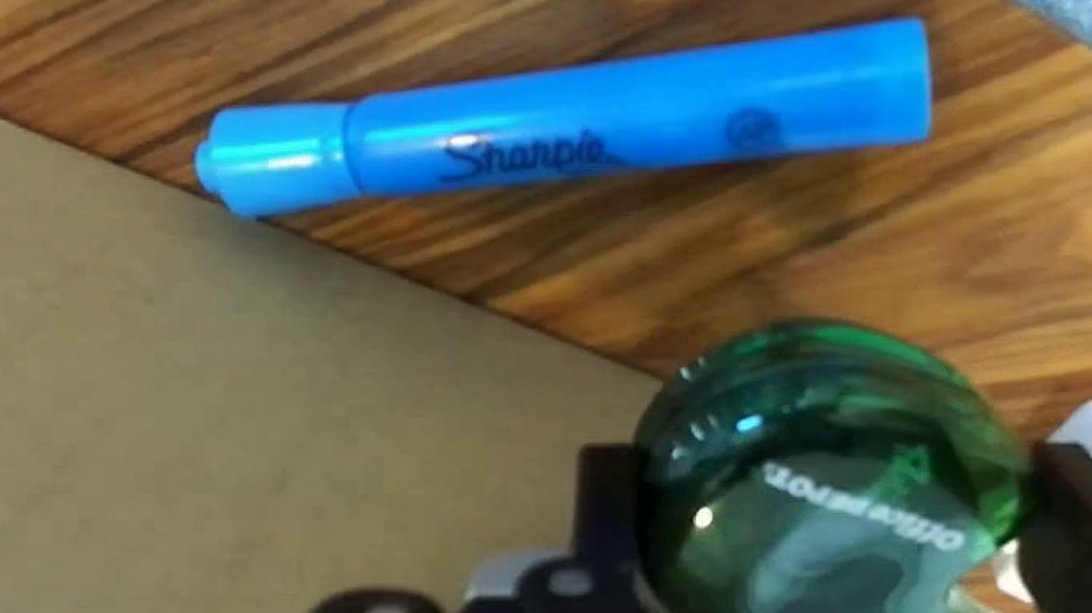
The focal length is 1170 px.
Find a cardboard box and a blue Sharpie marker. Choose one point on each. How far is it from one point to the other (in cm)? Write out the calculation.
Cardboard box: at (29, 421), depth ≈ 16.2 cm
Blue Sharpie marker: at (806, 91), depth ≈ 17.6 cm
Offset in the image plane ≈ 12.1 cm
Depth offset = 17.6 - 16.2 = 1.4 cm
Straight-line distance = sqrt(offset in the image plane^2 + depth offset^2) = sqrt(12.1^2 + 1.4^2) = 12.2 cm
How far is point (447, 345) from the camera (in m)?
0.211
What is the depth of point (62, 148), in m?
0.210
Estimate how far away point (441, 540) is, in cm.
17.4
